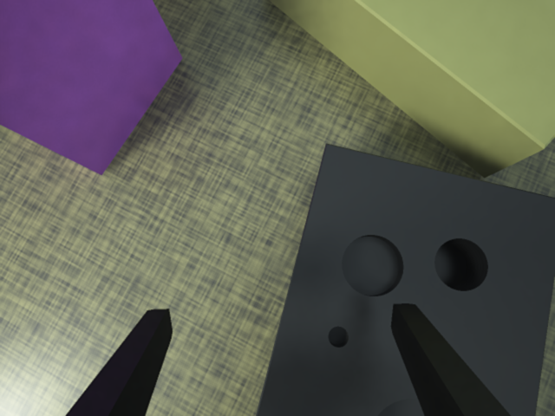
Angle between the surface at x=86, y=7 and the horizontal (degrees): 90
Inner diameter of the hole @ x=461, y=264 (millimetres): 18
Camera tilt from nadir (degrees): 10
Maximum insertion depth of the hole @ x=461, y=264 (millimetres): 15
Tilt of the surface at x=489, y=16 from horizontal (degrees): 0
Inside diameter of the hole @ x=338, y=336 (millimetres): 7
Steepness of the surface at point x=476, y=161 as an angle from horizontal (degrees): 90
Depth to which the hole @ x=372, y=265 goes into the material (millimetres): 6
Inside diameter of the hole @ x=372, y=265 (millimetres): 21
